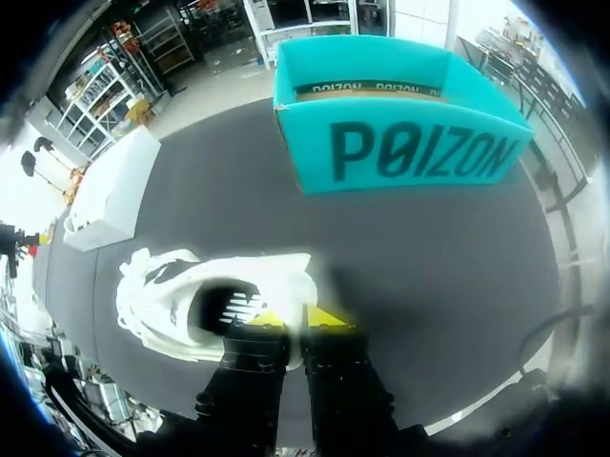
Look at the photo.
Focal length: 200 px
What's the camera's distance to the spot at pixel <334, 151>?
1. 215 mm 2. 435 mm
1. 215 mm
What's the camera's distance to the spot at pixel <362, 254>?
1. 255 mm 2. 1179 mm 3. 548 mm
1. 255 mm
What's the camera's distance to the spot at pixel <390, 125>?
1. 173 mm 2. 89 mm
1. 173 mm
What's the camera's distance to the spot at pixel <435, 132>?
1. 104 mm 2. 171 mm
2. 171 mm
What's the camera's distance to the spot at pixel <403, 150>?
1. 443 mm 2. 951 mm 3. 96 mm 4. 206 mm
4. 206 mm
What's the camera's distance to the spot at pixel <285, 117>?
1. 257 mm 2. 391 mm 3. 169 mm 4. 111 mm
3. 169 mm
